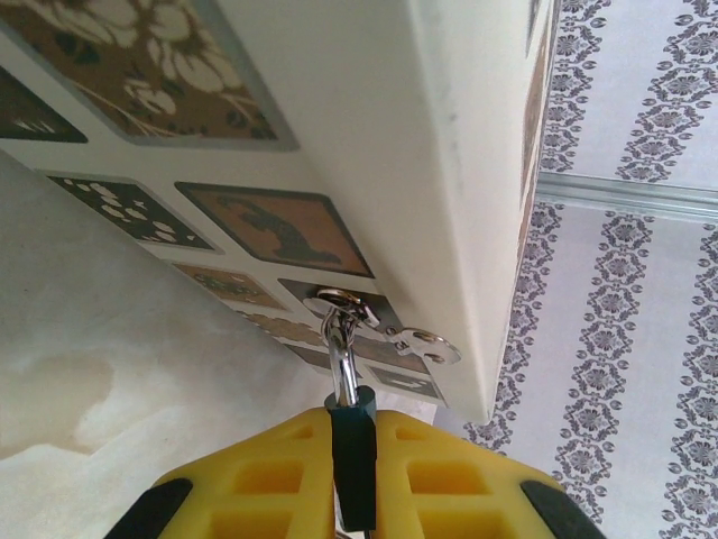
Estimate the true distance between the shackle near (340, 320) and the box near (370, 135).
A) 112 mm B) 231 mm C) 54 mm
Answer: C) 54 mm
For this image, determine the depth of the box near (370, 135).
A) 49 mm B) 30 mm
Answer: A) 49 mm
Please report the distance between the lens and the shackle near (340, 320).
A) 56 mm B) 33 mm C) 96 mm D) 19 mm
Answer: C) 96 mm
